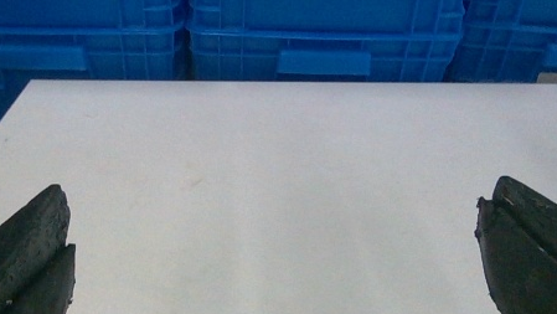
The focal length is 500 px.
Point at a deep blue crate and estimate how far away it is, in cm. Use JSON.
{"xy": [222, 55], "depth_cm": 57.9}
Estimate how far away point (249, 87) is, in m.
0.562
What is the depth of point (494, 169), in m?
0.449
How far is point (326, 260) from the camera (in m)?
0.356
